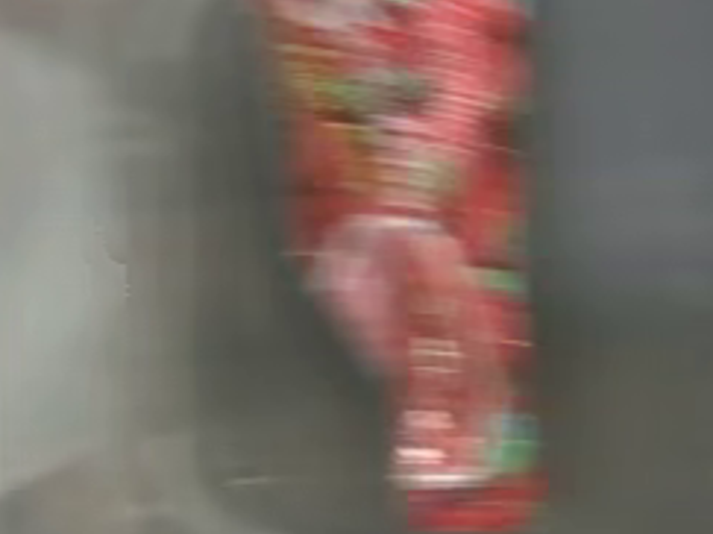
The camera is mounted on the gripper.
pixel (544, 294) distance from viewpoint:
9.1 in
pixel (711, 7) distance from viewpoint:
9.0 in
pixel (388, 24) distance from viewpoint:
8.6 in
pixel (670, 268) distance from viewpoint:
9.1 in
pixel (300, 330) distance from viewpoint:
9.0 in
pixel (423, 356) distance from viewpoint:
8.5 in
